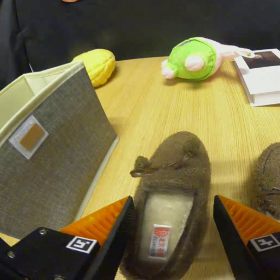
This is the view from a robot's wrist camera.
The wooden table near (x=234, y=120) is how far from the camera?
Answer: ~0.294 metres
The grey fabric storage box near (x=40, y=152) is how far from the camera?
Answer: ~0.168 metres
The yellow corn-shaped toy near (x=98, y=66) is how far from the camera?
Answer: ~0.464 metres
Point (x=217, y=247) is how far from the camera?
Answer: ~0.158 metres
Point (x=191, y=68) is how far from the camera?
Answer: ~0.326 metres
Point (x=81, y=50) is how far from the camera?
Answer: ~0.719 metres
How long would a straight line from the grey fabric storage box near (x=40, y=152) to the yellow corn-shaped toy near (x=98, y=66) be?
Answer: ~0.392 metres
